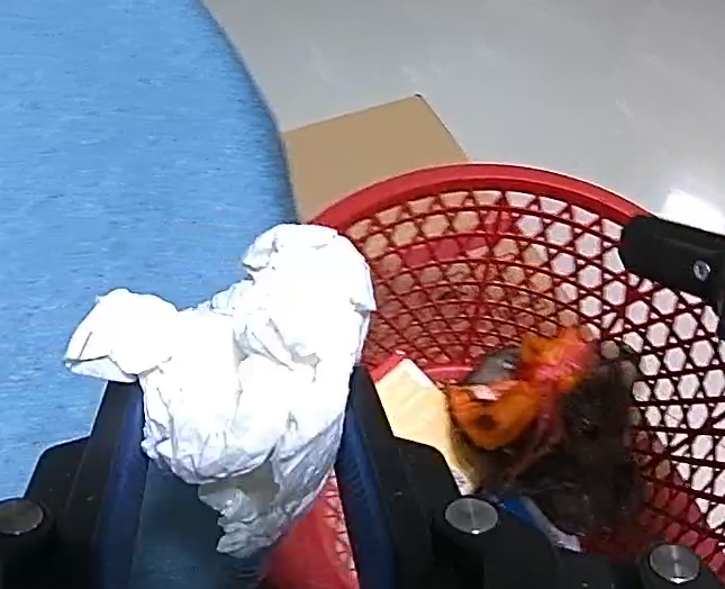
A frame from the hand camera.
Please identify which of the point at column 139, row 209 and the red plastic lattice basket seen at column 550, row 250 is nearest the camera. Not visible? Then just say "can't see it". Answer: The point at column 139, row 209.
More than 60 cm between the camera and the point at column 507, row 18? Answer: Yes.
Say whether the point at column 327, row 454 sits closer to the lens than the point at column 25, row 310 does. Answer: Yes.
